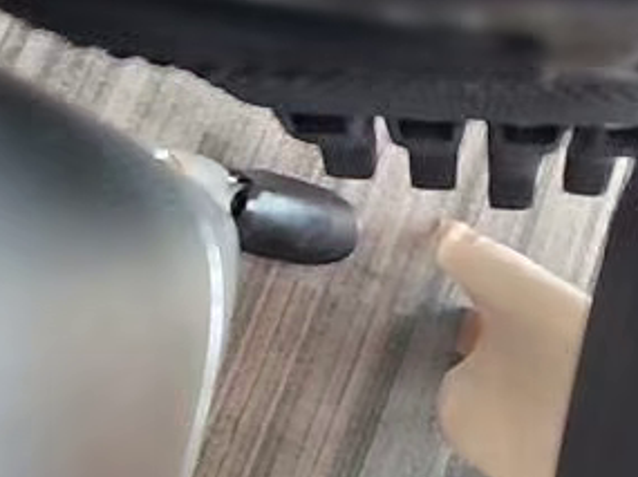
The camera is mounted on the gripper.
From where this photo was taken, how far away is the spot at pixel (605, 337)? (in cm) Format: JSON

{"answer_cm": 5.8}

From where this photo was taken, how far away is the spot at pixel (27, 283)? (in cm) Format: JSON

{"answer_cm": 7.1}

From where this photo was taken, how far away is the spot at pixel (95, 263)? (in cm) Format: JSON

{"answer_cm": 8.5}

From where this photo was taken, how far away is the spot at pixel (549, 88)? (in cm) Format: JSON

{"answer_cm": 6.6}

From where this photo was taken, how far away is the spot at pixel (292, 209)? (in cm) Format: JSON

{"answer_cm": 55.5}

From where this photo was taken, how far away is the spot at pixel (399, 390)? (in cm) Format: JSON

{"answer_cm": 62.0}

